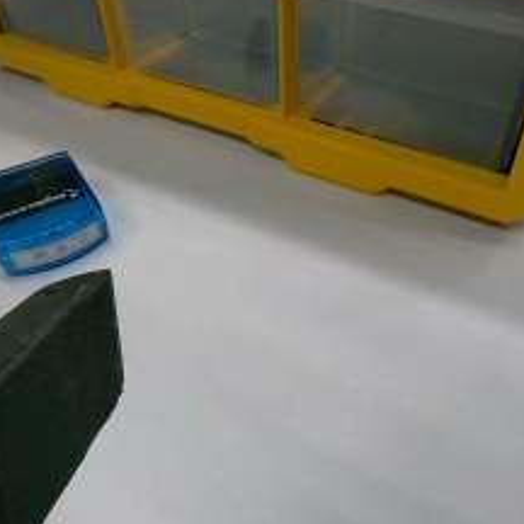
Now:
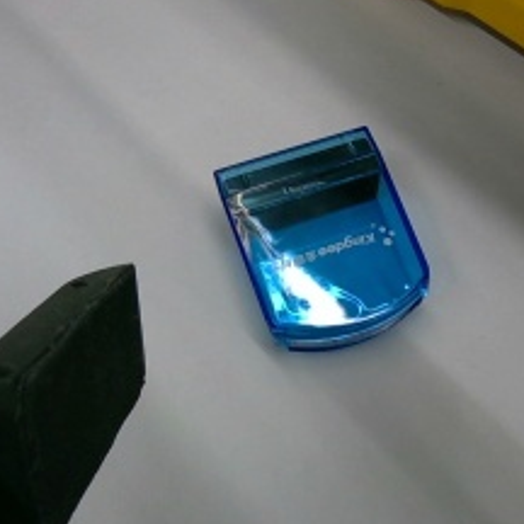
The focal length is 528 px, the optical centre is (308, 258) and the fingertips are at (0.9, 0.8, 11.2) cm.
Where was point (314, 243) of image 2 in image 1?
[26, 205]
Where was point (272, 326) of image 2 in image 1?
[5, 265]
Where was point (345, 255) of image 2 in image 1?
[46, 206]
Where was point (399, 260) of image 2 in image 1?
[81, 202]
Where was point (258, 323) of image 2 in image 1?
out of view
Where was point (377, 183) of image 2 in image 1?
[70, 174]
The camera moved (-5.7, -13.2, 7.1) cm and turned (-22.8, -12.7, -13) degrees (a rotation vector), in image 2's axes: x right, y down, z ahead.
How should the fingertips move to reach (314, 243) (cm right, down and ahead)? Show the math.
In image 1: (26, 205)
Lens distortion: small
Corrected for the turn = (26, 205) rotated by (22.8, 12.7, 13) degrees = (178, -68)
Shift in y = -68 - 243 = -311 px
Pixels from centre = -68 - 258 = -326 px
Depth = (focal length * move down - pixels from centre * move ahead) / shift = (528 * (-13.2) - (-326) * 7.1) / (-311) = (-6969.6 - (-2314.6)) / (-311) = -4655 / (-311) = 15.0 cm
Right of the camera = (x - centre x) * depth / focal length = (314 - 308) * 15.0 / 528 = 0.2 cm
Down from the camera = (y - centre y) * depth / focal length = (243 - 258) * 15.0 / 528 = -0.4 cm
From the fingertips = (right, down, depth) - fingertips = (0.2, -0.4, 15.0) - (0.9, 0.8, 11.2) = (-0.7, -1.2, 3.8) cm
Would closing now pinch that exact spot? no
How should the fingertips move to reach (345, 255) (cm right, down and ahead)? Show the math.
In image 1: (46, 206)
Lens distortion: small
Corrected for the turn = (46, 206) rotated by (22.8, 12.7, 13) degrees = (197, -64)
Shift in y = -64 - 255 = -319 px
Pixels from centre = -64 - 258 = -322 px
Depth = (focal length * move down - pixels from centre * move ahead) / shift = (528 * (-13.2) - (-322) * 7.1) / (-319) = (-6969.6 - (-2286.2)) / (-319) = -4683.4 / (-319) = 14.7 cm
Right of the camera = (x - centre x) * depth / focal length = (345 - 308) * 14.7 / 528 = 1.0 cm
Down from the camera = (y - centre y) * depth / focal length = (255 - 258) * 14.7 / 528 = -0.1 cm
From the fingertips = (right, down, depth) - fingertips = (1.0, -0.1, 14.7) - (0.9, 0.8, 11.2) = (0.1, -0.9, 3.5) cm
Would closing now pinch that exact spot? no
